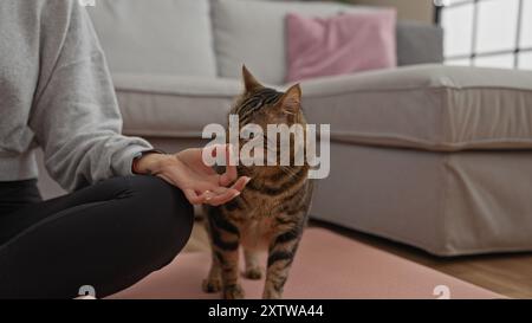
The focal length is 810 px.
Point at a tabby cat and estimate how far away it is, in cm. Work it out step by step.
Pixel: (261, 204)
Edge pixels: (242, 296), (278, 92)
Span in the image = √((278 − 242)² + (296 − 92)²) = 207 px
Actual span ≈ 34.3 cm
Depth = focal length × actual span / span in the image = 810 × 34.3 / 207 = 134.2 cm
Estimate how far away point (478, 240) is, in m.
1.70
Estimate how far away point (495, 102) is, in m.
1.63
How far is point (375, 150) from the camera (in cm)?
185.2
